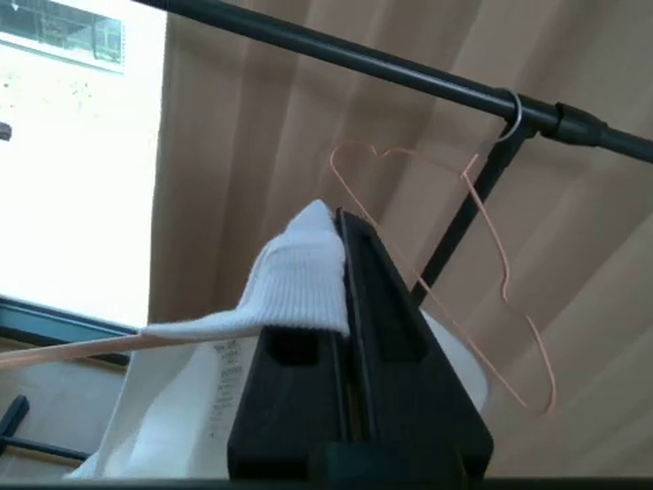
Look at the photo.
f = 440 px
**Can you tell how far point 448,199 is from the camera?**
27.3 inches, roughly.

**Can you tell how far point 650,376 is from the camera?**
35.6 inches, roughly.

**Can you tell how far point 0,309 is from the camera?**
52.5 inches, roughly.

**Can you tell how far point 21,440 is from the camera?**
43.4 inches, roughly.

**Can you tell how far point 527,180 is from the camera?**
25.8 inches, roughly.

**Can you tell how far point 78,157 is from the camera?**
41.5 inches, roughly.

